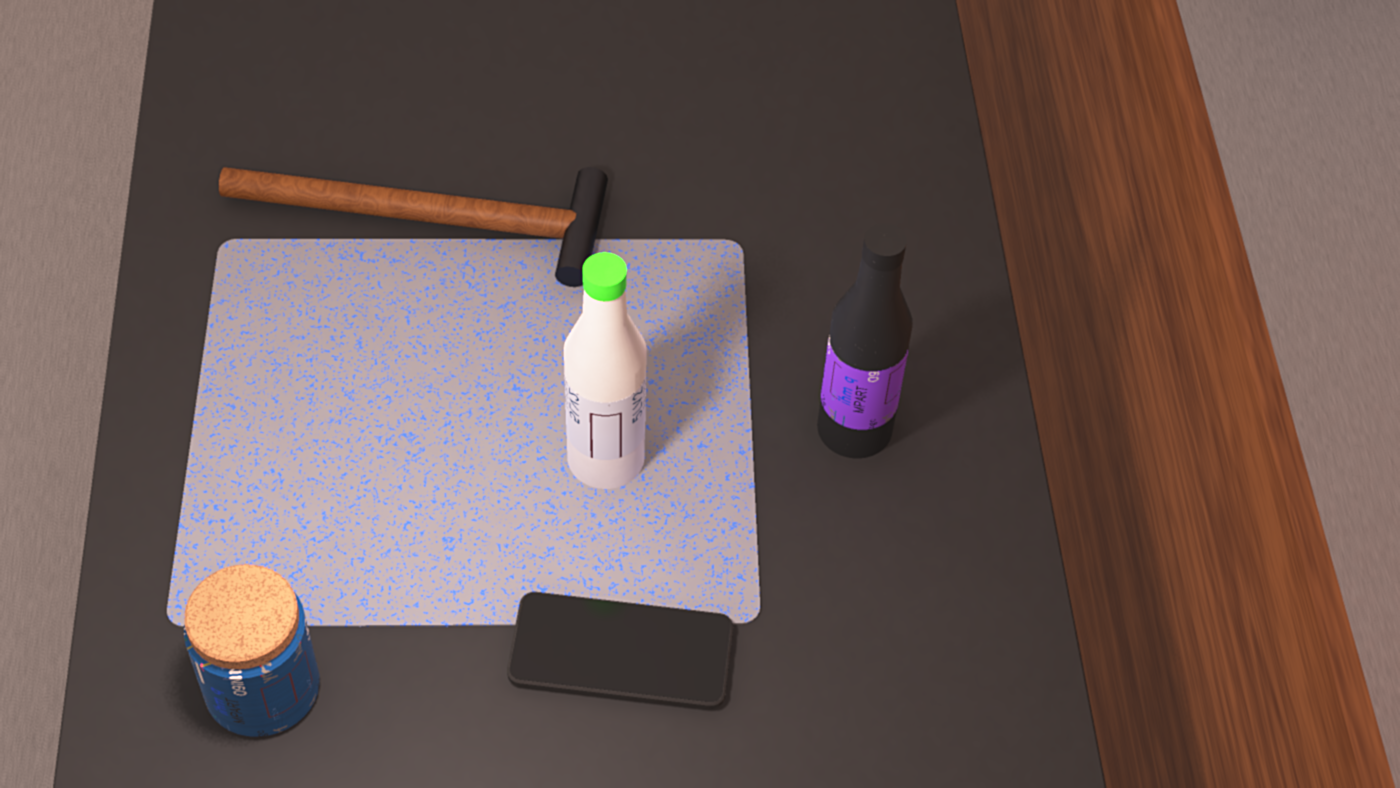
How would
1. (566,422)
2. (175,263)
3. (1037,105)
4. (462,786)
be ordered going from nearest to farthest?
(462,786) → (566,422) → (175,263) → (1037,105)

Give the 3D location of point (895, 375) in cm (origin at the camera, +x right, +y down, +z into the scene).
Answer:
(14.6, -1.4, 156.1)

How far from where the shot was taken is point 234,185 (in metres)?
1.750

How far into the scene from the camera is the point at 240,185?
1.750 m

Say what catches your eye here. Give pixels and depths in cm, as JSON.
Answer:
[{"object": "bottle", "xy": [605, 381], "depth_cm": 149.8}]

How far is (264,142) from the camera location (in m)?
1.811

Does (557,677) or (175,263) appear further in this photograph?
(175,263)

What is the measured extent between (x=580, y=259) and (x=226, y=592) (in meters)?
0.442

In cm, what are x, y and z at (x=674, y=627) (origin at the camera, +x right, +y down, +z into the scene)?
(-1.9, 17.1, 153.2)

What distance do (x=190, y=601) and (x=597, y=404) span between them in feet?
1.048

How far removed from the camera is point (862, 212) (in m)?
1.786

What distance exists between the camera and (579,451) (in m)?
1.581

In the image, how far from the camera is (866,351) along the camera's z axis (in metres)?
1.525

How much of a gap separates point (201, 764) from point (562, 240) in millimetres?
527

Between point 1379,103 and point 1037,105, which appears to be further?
point 1379,103

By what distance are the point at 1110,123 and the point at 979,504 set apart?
0.414 meters

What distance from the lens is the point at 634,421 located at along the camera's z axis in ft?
5.097

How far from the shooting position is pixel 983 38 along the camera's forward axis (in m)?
2.365
